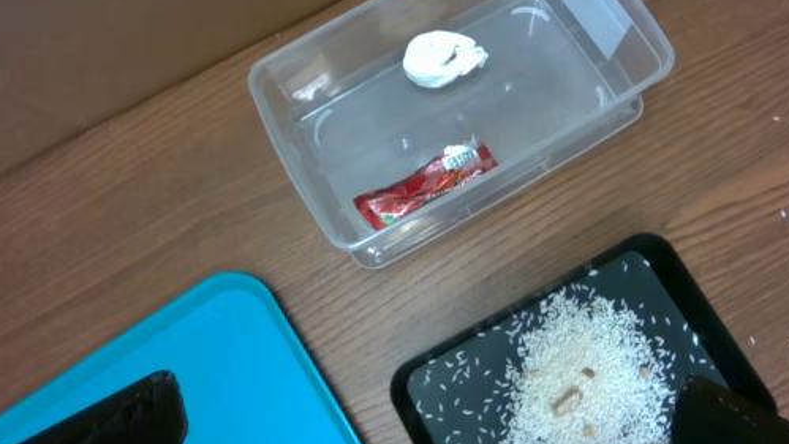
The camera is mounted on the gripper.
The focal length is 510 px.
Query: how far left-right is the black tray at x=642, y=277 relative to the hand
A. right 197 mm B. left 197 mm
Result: A
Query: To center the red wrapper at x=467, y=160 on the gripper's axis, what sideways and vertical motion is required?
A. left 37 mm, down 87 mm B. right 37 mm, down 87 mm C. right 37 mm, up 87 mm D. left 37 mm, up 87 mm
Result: B
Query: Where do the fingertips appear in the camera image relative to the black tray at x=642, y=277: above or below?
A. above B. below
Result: B
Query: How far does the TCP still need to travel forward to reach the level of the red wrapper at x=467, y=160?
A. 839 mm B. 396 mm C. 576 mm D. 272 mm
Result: B
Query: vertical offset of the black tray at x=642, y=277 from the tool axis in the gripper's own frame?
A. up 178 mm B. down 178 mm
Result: B
